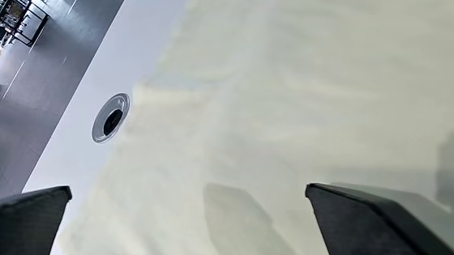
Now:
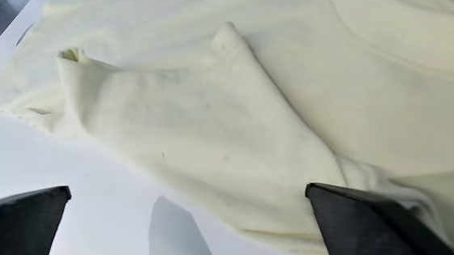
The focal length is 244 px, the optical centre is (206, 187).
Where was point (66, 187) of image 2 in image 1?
on the gripper
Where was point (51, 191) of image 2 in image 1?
on the gripper
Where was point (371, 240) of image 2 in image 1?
on the gripper
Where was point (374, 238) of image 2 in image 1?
on the gripper
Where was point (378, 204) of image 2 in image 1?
on the gripper
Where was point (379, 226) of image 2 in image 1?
on the gripper
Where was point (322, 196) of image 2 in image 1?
on the gripper
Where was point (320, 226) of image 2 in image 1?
on the gripper
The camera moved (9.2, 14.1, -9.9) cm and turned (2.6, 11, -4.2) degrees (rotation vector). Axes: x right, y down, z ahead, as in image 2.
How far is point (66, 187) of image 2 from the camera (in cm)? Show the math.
Match in image 1: it moves with the camera, so can't triangulate
Depth ≈ 10.2 cm
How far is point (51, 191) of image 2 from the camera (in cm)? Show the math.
Match in image 1: it moves with the camera, so can't triangulate
Depth ≈ 9.3 cm
